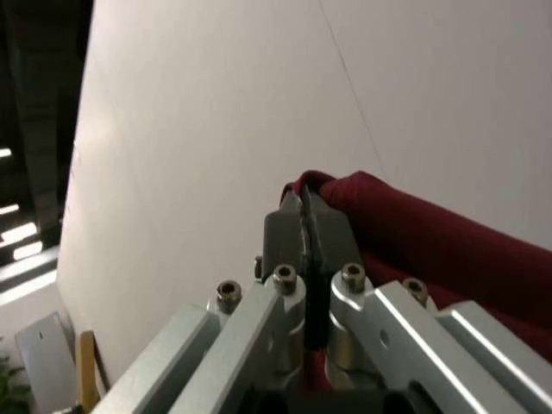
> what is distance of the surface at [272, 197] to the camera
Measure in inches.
28.1 in.
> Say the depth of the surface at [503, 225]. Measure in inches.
Roughly 16.3 in from the viewpoint.
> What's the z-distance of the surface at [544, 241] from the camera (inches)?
Roughly 15.2 in.
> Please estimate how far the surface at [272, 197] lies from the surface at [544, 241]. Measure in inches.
approx 19.9 in
